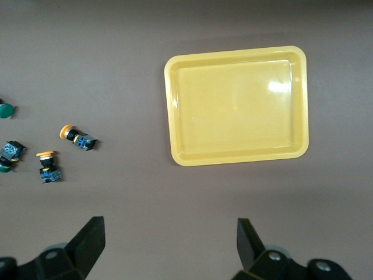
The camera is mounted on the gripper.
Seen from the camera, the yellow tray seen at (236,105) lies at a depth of 56.2 cm.
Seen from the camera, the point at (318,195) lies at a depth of 57.7 cm.
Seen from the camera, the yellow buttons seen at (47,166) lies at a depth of 56.5 cm.
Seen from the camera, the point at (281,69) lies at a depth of 55.0 cm.
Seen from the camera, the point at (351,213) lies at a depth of 57.8 cm.
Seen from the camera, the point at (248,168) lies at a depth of 57.7 cm.
